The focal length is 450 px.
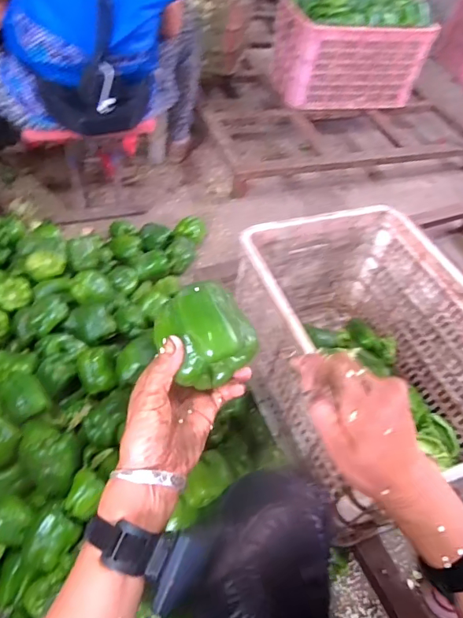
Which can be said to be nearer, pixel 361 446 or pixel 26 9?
pixel 361 446

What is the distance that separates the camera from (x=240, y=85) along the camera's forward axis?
1988 mm

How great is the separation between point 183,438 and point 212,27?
1.804 m

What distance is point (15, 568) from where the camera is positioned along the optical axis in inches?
28.03

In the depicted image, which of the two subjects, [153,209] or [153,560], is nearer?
[153,560]

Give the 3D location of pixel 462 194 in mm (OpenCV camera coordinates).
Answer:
(781, -384, 1575)

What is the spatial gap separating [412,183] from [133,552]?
1.572 meters

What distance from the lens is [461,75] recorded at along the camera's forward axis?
1.882m

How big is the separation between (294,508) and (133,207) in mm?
1198

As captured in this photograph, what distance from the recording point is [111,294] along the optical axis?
1054 millimetres

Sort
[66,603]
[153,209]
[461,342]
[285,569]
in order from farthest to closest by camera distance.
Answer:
[153,209], [461,342], [285,569], [66,603]

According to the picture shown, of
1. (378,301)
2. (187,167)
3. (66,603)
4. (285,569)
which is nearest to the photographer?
(66,603)

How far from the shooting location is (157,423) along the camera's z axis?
0.357m

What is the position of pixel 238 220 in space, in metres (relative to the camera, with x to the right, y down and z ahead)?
(0.020, -0.276, 1.441)

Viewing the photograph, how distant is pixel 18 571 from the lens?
0.700 metres

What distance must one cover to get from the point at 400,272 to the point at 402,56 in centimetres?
95.6

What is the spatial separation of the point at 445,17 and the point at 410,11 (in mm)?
615

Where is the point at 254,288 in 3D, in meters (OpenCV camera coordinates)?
(0.040, -0.034, 0.826)

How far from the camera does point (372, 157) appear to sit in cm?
155.9

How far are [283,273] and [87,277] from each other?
448 mm

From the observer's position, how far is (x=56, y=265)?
41.35 inches

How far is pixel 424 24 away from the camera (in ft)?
4.814

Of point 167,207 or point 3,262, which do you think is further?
point 167,207
